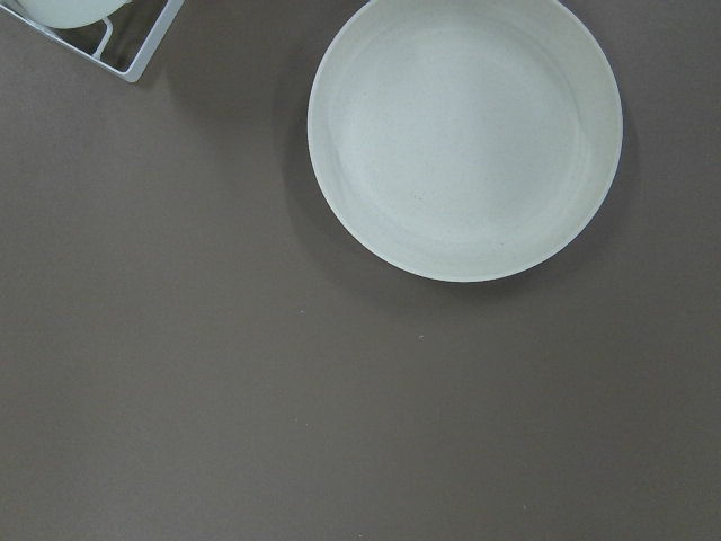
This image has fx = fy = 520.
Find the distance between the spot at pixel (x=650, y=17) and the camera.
360 mm
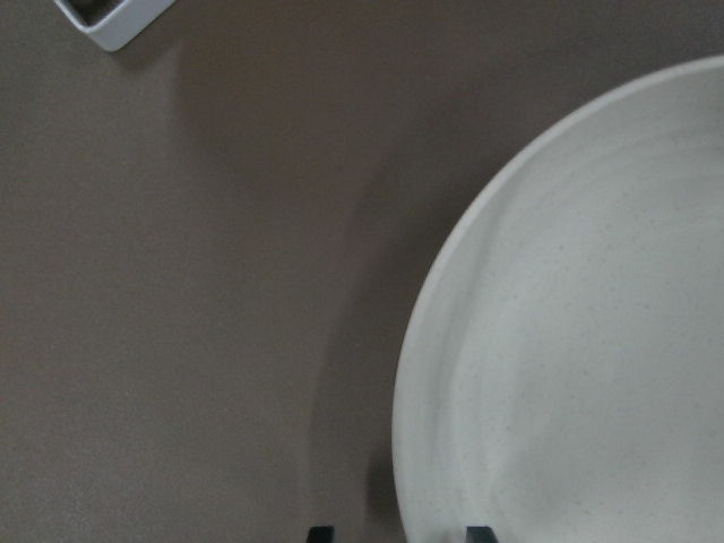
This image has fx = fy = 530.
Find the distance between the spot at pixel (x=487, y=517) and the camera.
160 mm
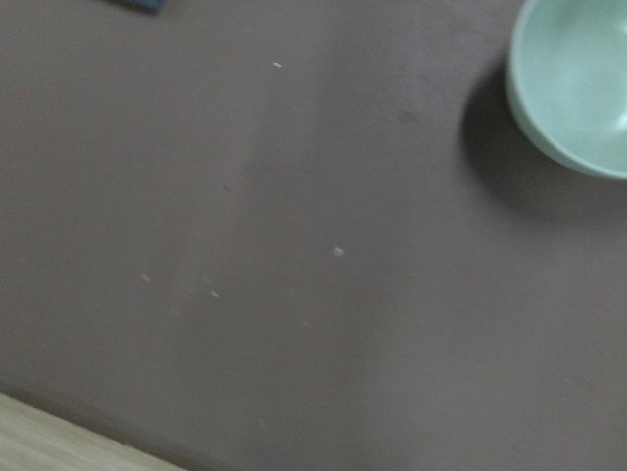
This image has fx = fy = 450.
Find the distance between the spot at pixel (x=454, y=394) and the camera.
292 mm
